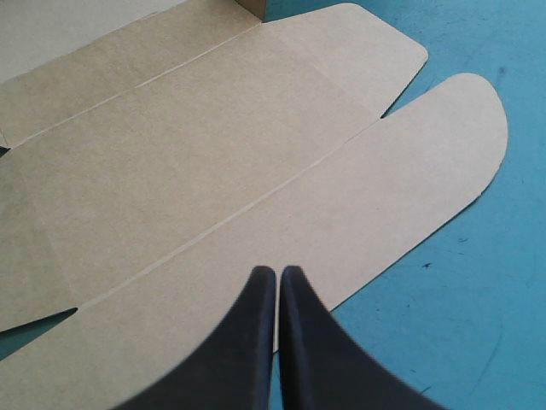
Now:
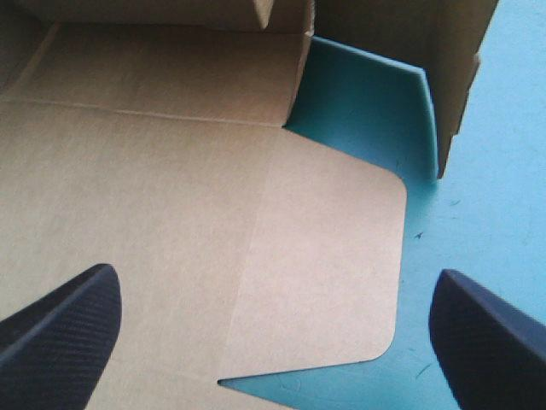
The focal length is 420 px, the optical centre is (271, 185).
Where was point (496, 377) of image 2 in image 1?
on the gripper
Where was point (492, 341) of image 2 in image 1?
on the gripper
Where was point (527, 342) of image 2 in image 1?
on the gripper
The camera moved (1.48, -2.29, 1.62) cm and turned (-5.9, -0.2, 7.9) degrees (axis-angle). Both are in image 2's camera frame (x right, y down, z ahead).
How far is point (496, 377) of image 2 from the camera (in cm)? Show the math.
Same point in image 1: it moves with the camera, so can't triangulate
Depth by eye ~ 9.1 cm
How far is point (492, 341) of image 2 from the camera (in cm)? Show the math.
Same point in image 1: it moves with the camera, so can't triangulate
Depth by eye ~ 9.2 cm
